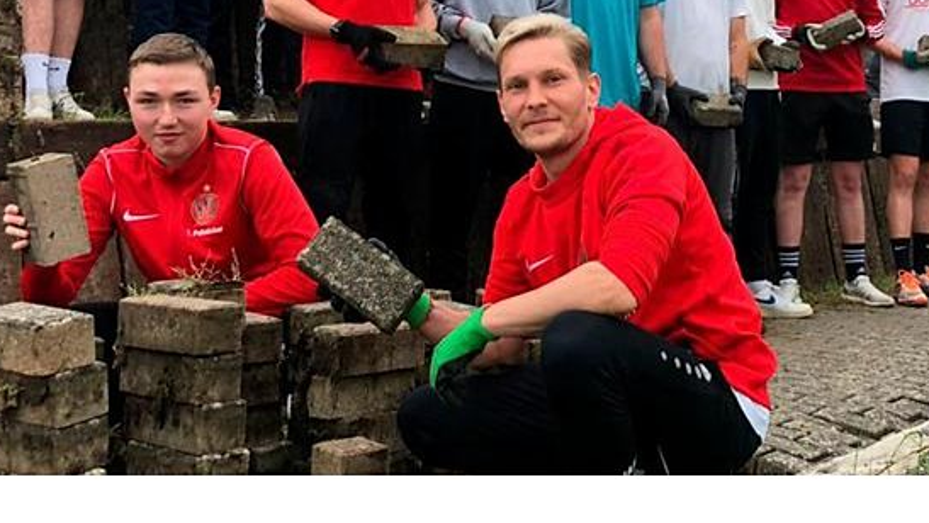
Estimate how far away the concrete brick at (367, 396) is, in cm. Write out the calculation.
Opposite edges: (305, 391), (414, 385)
True size ≈ 27.4 cm
Size in pixels = √((414 − 305)² + (391 − 385)²) = 109 px
Focal length ≈ 1330 px
Depth = focal length × true size / size in pixels = 1330 × 27.4 / 109 = 334.3 cm
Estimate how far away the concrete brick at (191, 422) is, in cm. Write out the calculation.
Opposite edges: (121, 424), (246, 429)
True size ≈ 29.2 cm
Size in pixels = √((246 − 121)² + (429 − 424)²) = 125 px
Depth = focal length × true size / size in pixels = 1330 × 29.2 / 125 = 310.7 cm
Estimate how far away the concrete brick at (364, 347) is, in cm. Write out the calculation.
Opposite edges: (304, 349), (425, 349)
True size ≈ 30.3 cm
Size in pixels = 425 − 304 = 121 px
Depth = focal length × true size / size in pixels = 1330 × 30.3 / 121 = 333.0 cm
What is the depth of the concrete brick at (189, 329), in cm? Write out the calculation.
Opposite edges: (117, 319), (243, 332)
True size ≈ 29.3 cm
Size in pixels = √((243 − 117)² + (332 − 319)²) = 127 px
Depth = focal length × true size / size in pixels = 1330 × 29.3 / 127 = 306.8 cm
